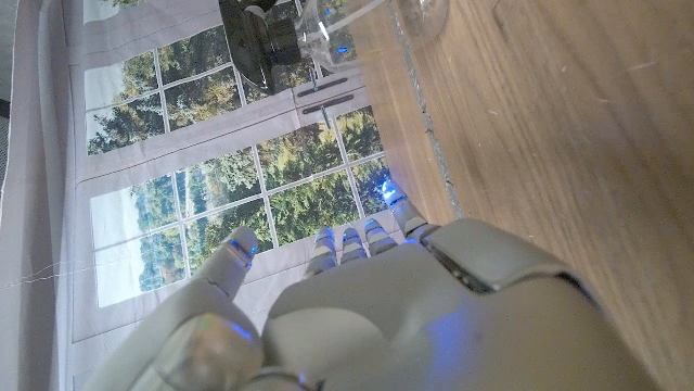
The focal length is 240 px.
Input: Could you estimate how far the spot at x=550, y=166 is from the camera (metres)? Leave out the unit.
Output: 0.140
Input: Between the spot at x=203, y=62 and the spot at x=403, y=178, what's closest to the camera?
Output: spot at x=403, y=178
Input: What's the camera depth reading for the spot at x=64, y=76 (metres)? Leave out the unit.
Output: 0.644
